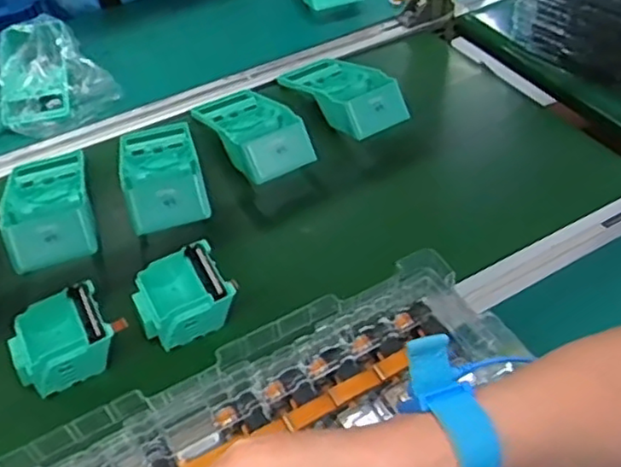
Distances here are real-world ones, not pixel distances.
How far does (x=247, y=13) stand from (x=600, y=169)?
0.617 meters

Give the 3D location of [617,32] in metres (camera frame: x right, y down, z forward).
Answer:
(0.410, -0.268, 0.863)

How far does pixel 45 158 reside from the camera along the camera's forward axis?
786mm

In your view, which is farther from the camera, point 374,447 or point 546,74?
point 546,74

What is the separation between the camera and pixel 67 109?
852 mm

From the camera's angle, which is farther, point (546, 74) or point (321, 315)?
point (546, 74)

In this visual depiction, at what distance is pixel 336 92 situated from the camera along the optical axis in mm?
852

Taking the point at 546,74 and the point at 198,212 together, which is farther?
the point at 546,74

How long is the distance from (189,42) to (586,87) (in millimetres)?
619

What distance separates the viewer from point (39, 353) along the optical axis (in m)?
0.557

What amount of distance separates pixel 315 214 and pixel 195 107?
259 millimetres

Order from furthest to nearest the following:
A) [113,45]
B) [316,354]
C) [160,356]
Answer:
[113,45]
[160,356]
[316,354]

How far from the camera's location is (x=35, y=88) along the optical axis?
846mm

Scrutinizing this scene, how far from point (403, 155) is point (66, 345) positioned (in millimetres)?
467

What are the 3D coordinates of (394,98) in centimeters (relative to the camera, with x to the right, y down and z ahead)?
(10.0, -16.0, 77.4)

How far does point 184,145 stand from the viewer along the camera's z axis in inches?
30.56

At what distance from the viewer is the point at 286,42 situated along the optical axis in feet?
3.573

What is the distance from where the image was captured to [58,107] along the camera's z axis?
85.0cm

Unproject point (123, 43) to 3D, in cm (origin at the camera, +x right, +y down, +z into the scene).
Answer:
(-29.8, -30.3, 105.6)

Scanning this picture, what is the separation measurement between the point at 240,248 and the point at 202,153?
191 mm

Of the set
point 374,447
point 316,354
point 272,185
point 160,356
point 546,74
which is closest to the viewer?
point 374,447

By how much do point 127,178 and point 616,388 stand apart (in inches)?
21.51

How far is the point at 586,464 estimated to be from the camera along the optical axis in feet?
1.015
